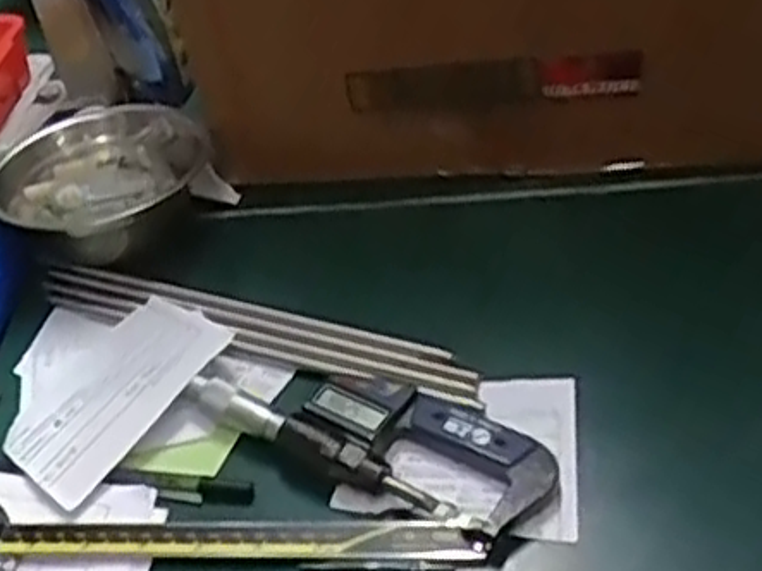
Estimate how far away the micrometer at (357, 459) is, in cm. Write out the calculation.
Opposite edges: (192, 377), (553, 497)
True size ~ 16.9 cm
Apparent size = sqrt((553 - 192)**2 + (497 - 377)**2) = 380 px
Focal length ~ 1060 px
Depth = focal length * true size / apparent size = 1060 * 16.9 / 380 = 47.1 cm
